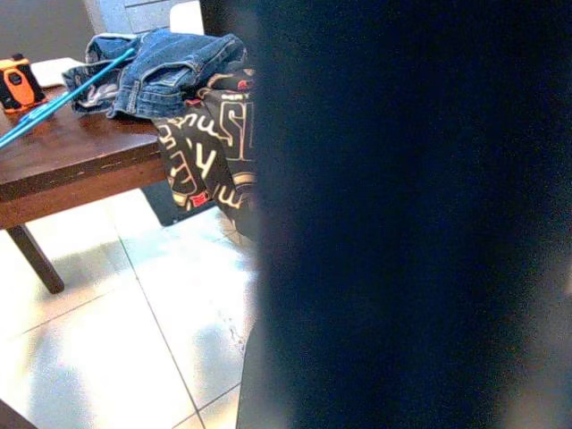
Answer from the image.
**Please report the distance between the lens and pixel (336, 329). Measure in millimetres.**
Roughly 95 mm.

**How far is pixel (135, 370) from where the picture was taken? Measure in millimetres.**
Roughly 1014 mm.

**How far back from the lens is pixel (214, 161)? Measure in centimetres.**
Roughly 56.0 cm.

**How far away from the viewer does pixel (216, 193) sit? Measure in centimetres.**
Roughly 58.4 cm.

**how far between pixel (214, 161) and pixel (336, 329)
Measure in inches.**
Roughly 19.5 in.

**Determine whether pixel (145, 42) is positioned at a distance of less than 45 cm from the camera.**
Nope.

